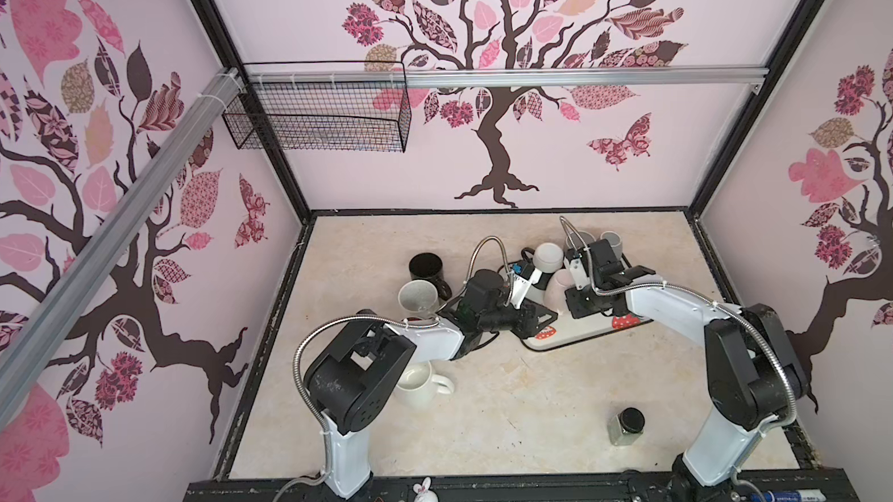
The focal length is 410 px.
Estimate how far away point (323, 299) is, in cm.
104.1
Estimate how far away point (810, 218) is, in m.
0.857
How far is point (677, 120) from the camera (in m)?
1.086
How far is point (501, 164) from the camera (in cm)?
116.9
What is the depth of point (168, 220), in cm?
73.3
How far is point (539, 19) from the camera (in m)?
0.863
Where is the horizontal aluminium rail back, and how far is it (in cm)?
(485, 76), 94.5 cm
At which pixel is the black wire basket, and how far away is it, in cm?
(299, 105), 96.2 cm
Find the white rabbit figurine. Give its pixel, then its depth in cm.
(426, 499), 73.6 cm
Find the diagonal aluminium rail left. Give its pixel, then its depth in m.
(227, 86), 0.845 m
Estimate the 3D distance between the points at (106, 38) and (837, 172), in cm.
126.3
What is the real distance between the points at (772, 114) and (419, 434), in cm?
108.2
